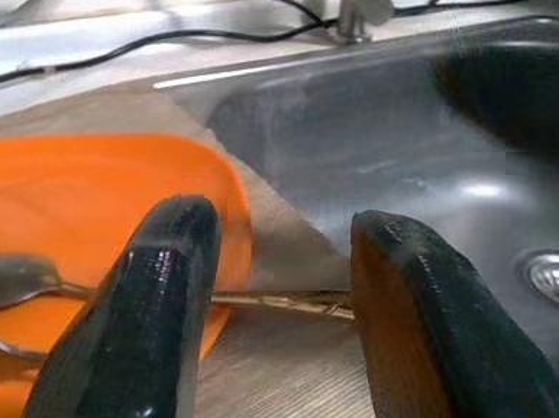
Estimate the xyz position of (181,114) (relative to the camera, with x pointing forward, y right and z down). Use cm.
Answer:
(39.0, -6.6, -6.4)

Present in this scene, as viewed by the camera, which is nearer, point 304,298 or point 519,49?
point 304,298

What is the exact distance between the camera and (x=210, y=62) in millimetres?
512

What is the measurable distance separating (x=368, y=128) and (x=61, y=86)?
296mm

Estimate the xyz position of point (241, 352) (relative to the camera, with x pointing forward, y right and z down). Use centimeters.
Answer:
(22.1, -1.4, 5.3)

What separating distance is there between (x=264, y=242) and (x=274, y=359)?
72 millimetres

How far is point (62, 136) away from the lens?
342mm

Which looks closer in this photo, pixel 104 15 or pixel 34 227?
pixel 34 227

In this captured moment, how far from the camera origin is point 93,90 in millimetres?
410

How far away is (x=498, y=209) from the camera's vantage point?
2.222 feet

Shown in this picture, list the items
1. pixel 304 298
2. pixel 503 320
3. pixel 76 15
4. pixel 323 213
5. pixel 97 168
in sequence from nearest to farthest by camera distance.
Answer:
pixel 503 320 → pixel 304 298 → pixel 97 168 → pixel 76 15 → pixel 323 213

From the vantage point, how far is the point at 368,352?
99 millimetres

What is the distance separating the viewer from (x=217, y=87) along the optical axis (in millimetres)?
468

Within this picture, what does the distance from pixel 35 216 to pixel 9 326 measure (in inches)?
2.97

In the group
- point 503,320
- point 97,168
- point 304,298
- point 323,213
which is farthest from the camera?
point 323,213

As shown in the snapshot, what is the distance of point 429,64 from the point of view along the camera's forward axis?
59.3 cm

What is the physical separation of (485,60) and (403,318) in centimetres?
60.7

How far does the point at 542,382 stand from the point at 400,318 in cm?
1.9

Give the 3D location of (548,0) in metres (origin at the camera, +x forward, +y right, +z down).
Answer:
(0.753, 0.339, -0.265)

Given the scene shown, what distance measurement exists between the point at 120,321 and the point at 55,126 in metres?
0.328

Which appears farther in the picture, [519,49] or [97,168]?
[519,49]

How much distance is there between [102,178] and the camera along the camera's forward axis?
1.026 feet

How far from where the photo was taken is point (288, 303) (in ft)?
0.782
